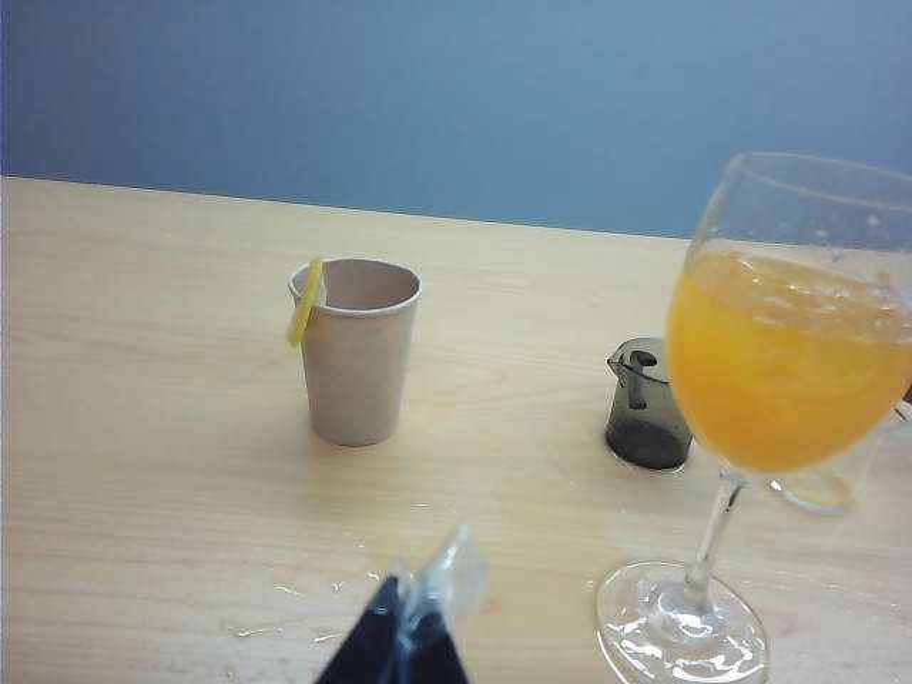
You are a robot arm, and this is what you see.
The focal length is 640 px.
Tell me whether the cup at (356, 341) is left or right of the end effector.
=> The cup at (356, 341)? left.
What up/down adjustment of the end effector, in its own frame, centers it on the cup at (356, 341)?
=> Move 0.084 m down.
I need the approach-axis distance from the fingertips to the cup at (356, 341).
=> 0.232 m forward.
